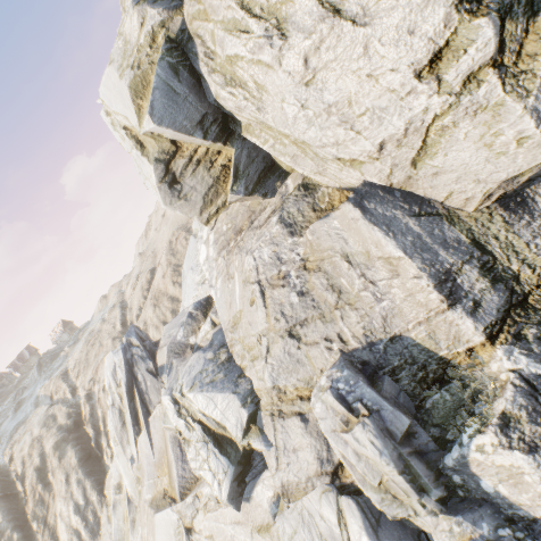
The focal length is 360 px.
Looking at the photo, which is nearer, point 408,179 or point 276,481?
point 408,179

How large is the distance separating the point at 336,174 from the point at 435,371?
6.54 meters

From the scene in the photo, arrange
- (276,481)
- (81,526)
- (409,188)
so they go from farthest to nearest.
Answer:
1. (81,526)
2. (276,481)
3. (409,188)

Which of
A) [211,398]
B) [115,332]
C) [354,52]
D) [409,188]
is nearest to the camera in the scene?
[354,52]

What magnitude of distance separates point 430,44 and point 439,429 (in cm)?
944

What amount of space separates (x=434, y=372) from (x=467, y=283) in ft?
8.61

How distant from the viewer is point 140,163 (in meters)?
16.8

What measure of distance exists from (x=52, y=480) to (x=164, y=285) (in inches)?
713

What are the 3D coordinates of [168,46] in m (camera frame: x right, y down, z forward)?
(-3.62, -7.97, 12.17)

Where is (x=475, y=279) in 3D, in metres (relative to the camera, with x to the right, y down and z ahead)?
(5.27, 0.18, 10.07)

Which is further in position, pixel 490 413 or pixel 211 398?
pixel 211 398

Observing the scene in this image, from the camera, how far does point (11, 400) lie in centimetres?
5965

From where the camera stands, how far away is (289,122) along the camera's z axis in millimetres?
10930

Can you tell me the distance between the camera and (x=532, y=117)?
26.3 ft

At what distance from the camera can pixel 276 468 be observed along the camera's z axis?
42.6ft

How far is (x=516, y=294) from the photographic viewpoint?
9.81 meters

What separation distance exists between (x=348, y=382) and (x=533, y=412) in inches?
161

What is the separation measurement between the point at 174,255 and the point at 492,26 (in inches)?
1326

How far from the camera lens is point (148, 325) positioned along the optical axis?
33191 millimetres

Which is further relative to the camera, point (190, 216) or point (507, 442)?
point (190, 216)

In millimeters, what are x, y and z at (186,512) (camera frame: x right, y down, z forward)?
(-3725, 10502, 16196)

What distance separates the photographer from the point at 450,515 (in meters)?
9.56

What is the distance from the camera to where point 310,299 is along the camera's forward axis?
42.3 ft
